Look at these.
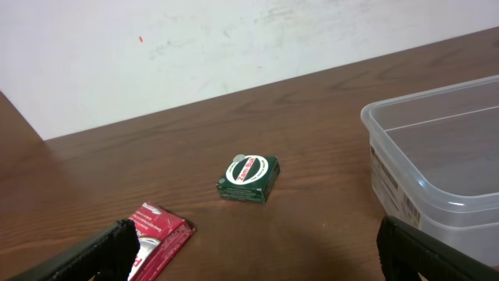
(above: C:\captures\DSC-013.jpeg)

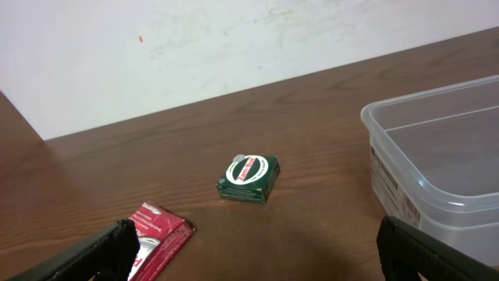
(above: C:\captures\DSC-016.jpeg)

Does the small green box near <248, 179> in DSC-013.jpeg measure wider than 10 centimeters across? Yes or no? No
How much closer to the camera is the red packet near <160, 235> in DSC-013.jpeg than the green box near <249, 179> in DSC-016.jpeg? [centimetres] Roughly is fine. 5 centimeters
